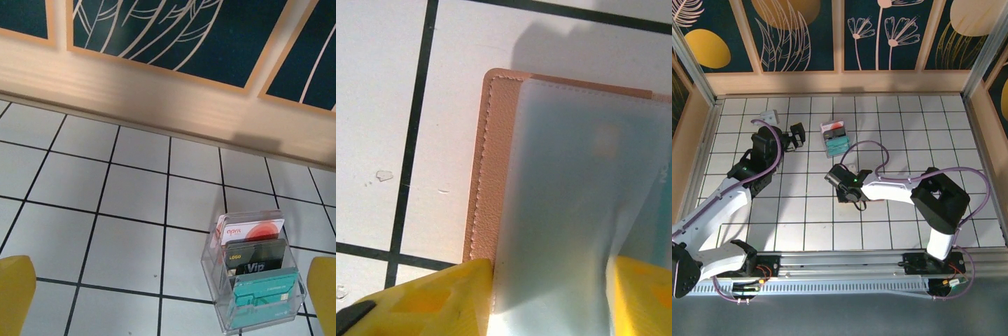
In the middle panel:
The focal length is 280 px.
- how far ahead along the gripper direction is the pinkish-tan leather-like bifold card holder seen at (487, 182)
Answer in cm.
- 1.7 cm
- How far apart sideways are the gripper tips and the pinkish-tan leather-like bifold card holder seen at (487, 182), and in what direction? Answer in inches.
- 0.8 in to the left
